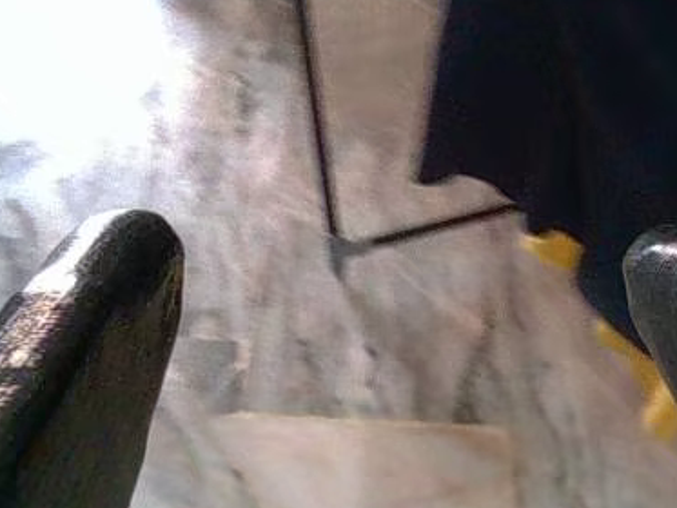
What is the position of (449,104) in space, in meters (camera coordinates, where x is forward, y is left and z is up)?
(0.486, -0.075, 0.099)

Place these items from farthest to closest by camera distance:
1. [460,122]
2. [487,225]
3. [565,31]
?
[487,225], [460,122], [565,31]

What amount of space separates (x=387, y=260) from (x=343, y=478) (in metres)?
0.297

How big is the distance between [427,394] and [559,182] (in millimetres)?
455

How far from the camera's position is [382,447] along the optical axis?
85.1 centimetres

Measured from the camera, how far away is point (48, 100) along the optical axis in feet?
3.937

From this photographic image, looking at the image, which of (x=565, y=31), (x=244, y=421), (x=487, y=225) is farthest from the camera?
(x=487, y=225)

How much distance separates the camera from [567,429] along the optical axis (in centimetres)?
86.3

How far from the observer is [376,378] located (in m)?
0.900

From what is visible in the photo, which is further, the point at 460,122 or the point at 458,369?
the point at 458,369

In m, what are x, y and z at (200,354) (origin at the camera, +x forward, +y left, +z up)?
(0.919, 0.164, -0.122)

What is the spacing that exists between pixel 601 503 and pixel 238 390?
426mm

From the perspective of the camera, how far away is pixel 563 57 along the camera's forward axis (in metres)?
0.407

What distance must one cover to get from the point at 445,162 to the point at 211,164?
643mm

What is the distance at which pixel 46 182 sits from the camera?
3.571ft

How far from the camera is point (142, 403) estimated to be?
90mm

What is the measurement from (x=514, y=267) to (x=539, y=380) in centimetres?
16.6

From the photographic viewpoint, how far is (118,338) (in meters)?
0.078

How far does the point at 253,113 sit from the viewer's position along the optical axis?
3.870 ft

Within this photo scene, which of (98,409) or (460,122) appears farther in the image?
(460,122)

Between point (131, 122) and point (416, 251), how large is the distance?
1.632ft

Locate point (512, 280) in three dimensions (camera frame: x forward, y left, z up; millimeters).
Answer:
(983, -234, -35)
